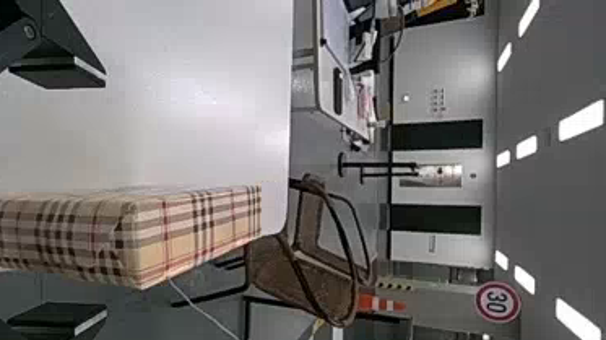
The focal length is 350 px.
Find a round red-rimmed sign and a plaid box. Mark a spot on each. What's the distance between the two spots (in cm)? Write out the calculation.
Round red-rimmed sign: pixel (499, 305), depth ≈ 399.8 cm
Plaid box: pixel (125, 236), depth ≈ 11.7 cm
Offset across the image ≈ 298.2 cm
Depth offset = 399.8 - 11.7 = 388.1 cm
Straight-line distance = sqrt(offset across the image^2 + depth offset^2) = sqrt(298.2^2 + 388.1^2) = 489.4 cm
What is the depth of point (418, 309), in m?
7.216
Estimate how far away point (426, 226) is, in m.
9.560
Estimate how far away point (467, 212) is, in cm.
916.0
